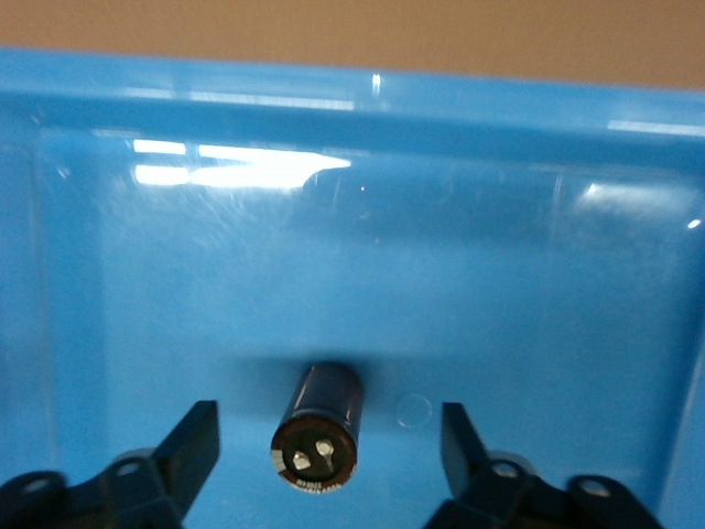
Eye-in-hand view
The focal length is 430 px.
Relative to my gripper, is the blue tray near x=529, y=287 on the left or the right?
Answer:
Right, judging by the image.
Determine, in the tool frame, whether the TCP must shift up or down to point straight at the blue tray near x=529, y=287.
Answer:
The gripper should go up.
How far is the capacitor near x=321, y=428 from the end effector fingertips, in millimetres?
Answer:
approx 31 mm
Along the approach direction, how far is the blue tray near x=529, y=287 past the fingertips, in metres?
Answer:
0.012 m forward.
